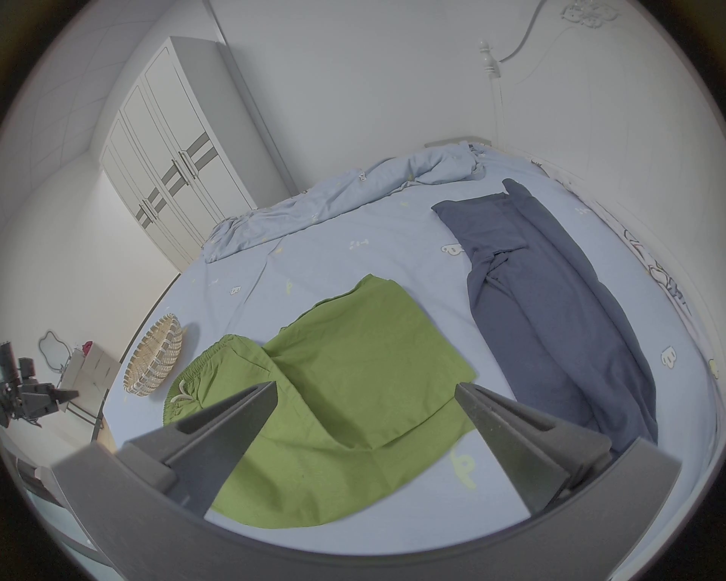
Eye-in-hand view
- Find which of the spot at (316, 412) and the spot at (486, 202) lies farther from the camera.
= spot at (486, 202)
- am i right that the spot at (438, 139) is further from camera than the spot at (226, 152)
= Yes
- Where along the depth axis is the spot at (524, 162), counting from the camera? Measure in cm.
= 53.6
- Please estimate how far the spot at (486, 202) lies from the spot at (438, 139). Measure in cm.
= 118.8
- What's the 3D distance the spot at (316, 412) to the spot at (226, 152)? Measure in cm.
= 147.2
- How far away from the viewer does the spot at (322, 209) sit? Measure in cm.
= 65.8
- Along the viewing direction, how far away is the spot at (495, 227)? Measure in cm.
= 33.7
